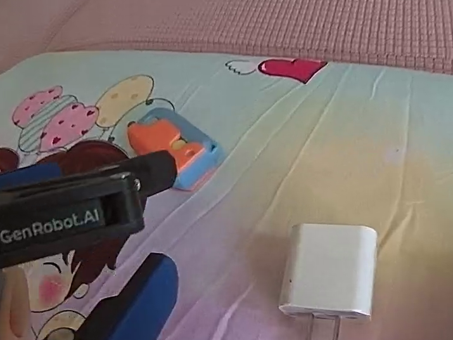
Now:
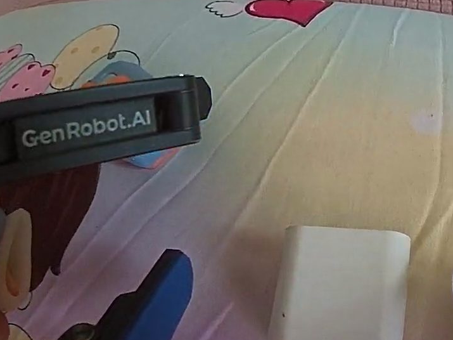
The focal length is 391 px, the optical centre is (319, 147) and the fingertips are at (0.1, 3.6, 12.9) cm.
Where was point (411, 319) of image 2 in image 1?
[380, 289]
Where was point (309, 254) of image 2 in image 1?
[307, 243]
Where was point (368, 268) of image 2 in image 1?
[348, 253]
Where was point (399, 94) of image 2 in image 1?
[375, 135]
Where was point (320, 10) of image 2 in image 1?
[318, 69]
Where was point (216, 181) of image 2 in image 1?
[240, 198]
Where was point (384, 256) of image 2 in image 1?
[359, 244]
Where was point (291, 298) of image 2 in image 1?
[295, 275]
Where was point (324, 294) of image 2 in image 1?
[317, 271]
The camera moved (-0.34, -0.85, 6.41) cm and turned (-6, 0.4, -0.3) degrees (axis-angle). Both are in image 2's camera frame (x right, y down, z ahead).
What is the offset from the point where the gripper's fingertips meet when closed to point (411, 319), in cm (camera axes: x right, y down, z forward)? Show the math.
Match in image 1: (380, 289)
Lens distortion: large, but it mostly cancels out here
With the camera's turn undone = (380, 289) rotated by (6, -0.4, 0.3) degrees = (375, 244)
Disparity in y = 244 - 319 = -75 px
Pixels from centre = 244 - 147 = 97 px
Depth = (focal length * move down - pixels from centre * move ahead) / disparity = (391 * (-0.85) - 97 * 6.41) / (-75) = (-332.35 - 621.77) / (-75) = -954.12 / (-75) = 12.7 cm
Right of the camera ~ 3.3 cm
Down from the camera ~ 6.1 cm
Offset = (right, down, depth) - fingertips = (3.3, 6.1, 12.7) - (0.1, 3.6, 12.9) = (3.2, 2.5, -0.2) cm
Between the fingers? no
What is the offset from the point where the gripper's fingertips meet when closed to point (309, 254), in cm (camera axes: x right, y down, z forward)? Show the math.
Match in image 1: (307, 243)
Lens distortion: small
With the camera's turn undone = (307, 243) rotated by (6, -0.4, 0.3) degrees = (304, 200)
Disparity in y = 200 - 254 = -54 px
Pixels from centre = 200 - 147 = 53 px
Depth = (focal length * move down - pixels from centre * move ahead) / disparity = (391 * (-0.85) - 53 * 6.41) / (-54) = (-332.35 - 339.73) / (-54) = -672.08 / (-54) = 12.4 cm
Right of the camera = (x - centre x) * depth / focal length = (309 - 319) * 12.4 / 391 = -0.3 cm
Down from the camera = (y - centre y) * depth / focal length = (254 - 147) * 12.4 / 391 = 3.4 cm
Offset = (right, down, depth) - fingertips = (-0.3, 3.4, 12.4) - (0.1, 3.6, 12.9) = (-0.4, -0.2, -0.5) cm
Between the fingers? yes
